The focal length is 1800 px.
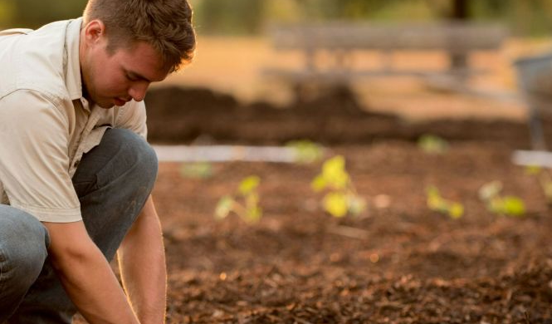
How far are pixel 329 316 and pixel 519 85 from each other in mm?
11871

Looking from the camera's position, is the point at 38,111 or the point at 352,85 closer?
the point at 38,111

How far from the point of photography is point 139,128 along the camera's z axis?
575 centimetres

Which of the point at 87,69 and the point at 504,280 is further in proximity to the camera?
the point at 504,280

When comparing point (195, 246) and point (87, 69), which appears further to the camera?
point (195, 246)

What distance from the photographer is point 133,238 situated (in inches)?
221

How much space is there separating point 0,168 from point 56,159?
14cm

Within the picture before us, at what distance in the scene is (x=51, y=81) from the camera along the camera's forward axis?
4.51 metres

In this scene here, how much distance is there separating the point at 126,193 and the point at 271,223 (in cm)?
514

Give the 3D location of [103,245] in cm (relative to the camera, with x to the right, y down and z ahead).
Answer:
(-52, 25, 542)

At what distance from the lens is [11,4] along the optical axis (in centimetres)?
7002

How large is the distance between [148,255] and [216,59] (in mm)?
45032

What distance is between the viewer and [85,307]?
4623 millimetres

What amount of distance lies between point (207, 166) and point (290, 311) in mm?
7521

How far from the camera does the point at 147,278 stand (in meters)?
5.45

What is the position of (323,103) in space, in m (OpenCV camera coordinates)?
(0.67, -0.83, 25.59)

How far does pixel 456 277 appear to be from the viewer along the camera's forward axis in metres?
8.17

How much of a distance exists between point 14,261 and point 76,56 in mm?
555

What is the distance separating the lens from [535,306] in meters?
7.08

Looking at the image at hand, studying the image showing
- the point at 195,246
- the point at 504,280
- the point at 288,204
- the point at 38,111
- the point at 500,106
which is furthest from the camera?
the point at 500,106

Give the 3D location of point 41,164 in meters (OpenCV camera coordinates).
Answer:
(-0.58, 0.01, 4.44)

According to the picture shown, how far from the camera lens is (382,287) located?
7.39m

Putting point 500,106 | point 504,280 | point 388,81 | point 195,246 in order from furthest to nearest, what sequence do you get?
point 388,81 > point 500,106 > point 195,246 > point 504,280
